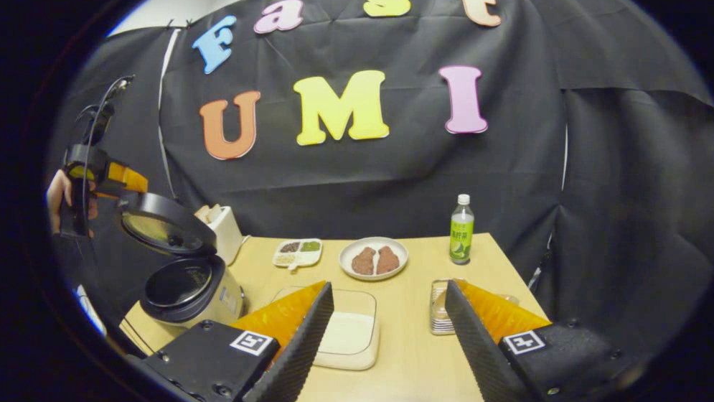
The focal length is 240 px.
Can you tell how far point (534, 93) is from the camera?
[a] 141.0 cm [b] 65.2 cm
=> [b]
delta depth point (303, 228) vs point (373, 60)?
[a] 23.2 cm [b] 16.5 cm [c] 32.7 cm [d] 46.1 cm
=> [a]
Estimate the distance that separates point (321, 155) and point (548, 147).
[a] 96.6 cm [b] 150.4 cm
=> [a]
From point (344, 234), how far is point (534, 93)?
[a] 66.2 cm [b] 109.5 cm
=> [b]
What's the distance between point (303, 228) and point (373, 60)?
[a] 84.8 cm [b] 41.9 cm
=> [a]
How far from the camera would you say point (321, 155) is?
[a] 61.4 cm [b] 89.4 cm [c] 42.2 cm [d] 28.9 cm
=> [b]
Estimate the distance between the camera and point (344, 234).
[a] 55.1 cm [b] 98.6 cm [c] 176.4 cm [d] 30.8 cm
=> [b]
How far back from the lens is point (342, 54)?
[a] 144.9 cm [b] 75.9 cm
=> [b]
